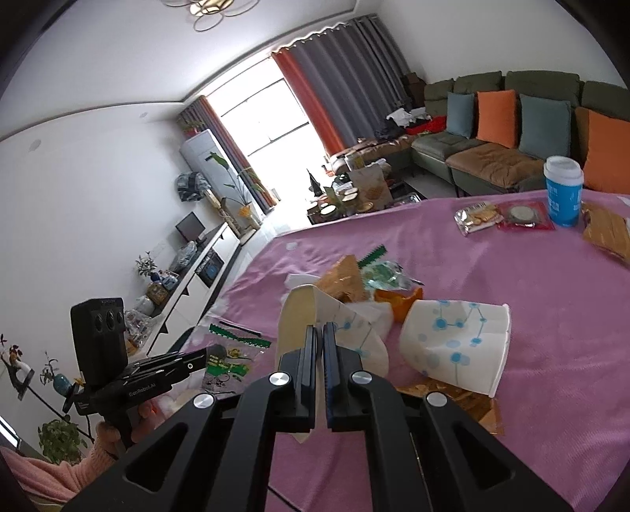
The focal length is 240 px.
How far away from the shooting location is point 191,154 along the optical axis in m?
2.90

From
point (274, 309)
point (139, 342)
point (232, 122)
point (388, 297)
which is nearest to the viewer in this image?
point (388, 297)

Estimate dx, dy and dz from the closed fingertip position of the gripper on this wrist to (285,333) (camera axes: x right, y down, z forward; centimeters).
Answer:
(-2.0, 0.2, 1.6)

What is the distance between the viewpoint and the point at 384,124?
2400 millimetres

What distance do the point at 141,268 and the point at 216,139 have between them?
95.51 inches

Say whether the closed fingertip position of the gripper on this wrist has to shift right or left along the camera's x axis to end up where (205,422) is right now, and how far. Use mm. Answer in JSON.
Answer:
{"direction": "left", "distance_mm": 33}

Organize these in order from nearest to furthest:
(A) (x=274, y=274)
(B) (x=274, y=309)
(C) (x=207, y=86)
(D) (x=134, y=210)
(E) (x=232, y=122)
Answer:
(B) (x=274, y=309), (A) (x=274, y=274), (D) (x=134, y=210), (C) (x=207, y=86), (E) (x=232, y=122)

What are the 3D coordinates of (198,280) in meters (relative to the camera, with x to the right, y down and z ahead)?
(-1.143, 0.082, 2.128)

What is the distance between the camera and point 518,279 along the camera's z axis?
0.582 feet

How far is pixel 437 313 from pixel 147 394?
235 mm

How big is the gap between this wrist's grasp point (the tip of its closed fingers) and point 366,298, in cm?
11.9

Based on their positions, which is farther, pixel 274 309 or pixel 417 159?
pixel 417 159

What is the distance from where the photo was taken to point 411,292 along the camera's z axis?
242mm

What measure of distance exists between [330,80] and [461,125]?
2.25m

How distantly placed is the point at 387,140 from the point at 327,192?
1.56 m

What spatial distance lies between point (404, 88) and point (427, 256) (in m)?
3.78

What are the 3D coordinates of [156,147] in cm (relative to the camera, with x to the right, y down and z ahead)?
(-220.0, -171.4, 243.5)

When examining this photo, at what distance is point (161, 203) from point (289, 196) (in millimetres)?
2159

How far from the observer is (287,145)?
3538 millimetres

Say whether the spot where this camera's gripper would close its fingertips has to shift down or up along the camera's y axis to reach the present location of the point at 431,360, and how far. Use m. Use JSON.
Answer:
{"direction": "down", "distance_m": 0.020}

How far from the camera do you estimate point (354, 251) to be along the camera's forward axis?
0.36 meters

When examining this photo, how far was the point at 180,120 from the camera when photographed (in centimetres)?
291.4

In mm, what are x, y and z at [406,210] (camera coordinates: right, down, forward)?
(144, -98, 362)

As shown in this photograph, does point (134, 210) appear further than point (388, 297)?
Yes

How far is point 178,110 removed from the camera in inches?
106.57

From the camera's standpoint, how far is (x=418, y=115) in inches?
87.09

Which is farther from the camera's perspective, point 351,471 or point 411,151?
point 411,151
